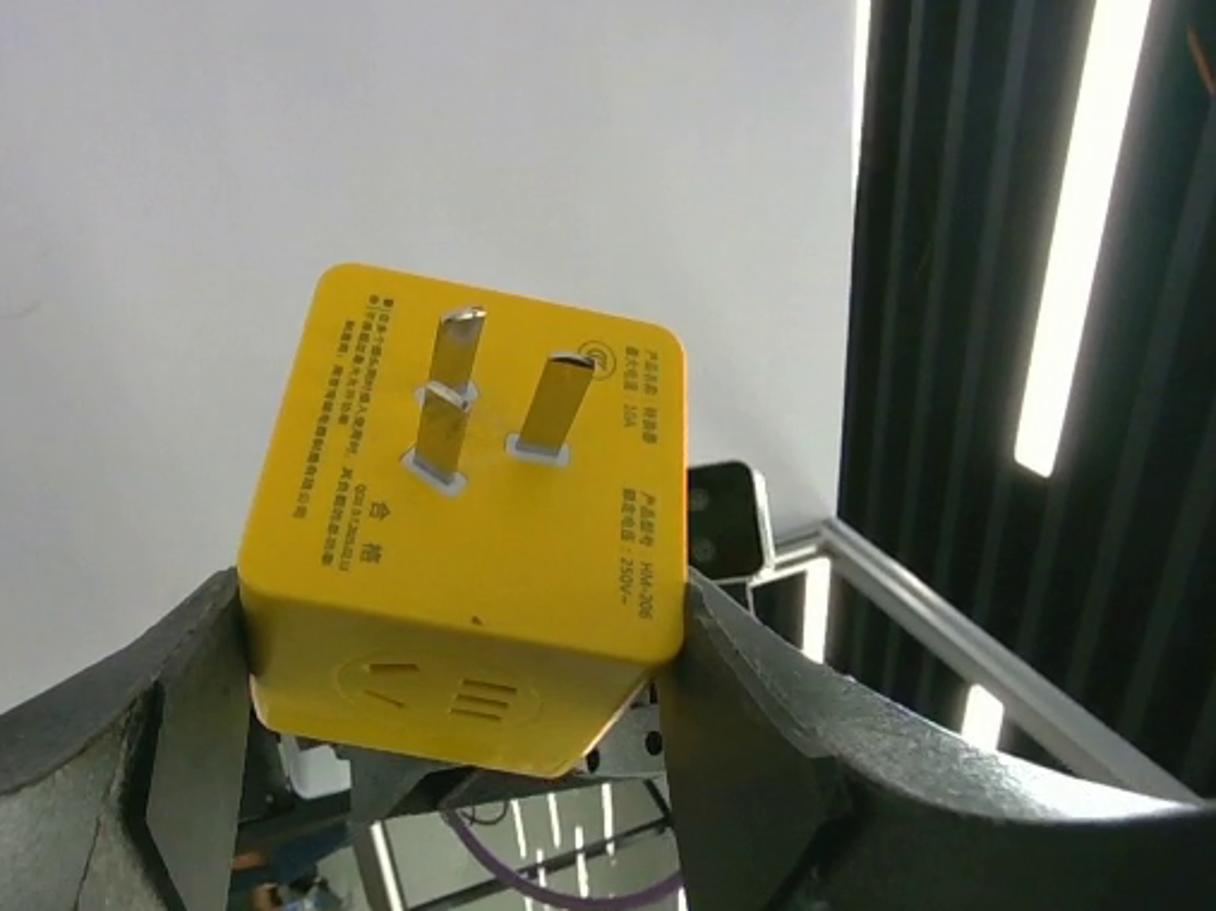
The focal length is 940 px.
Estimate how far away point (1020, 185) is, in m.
2.119
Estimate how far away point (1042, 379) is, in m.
2.065
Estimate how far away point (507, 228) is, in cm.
74.0
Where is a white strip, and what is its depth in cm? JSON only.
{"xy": [1078, 219], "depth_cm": 190.8}
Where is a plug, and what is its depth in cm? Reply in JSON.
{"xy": [466, 545], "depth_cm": 12.4}
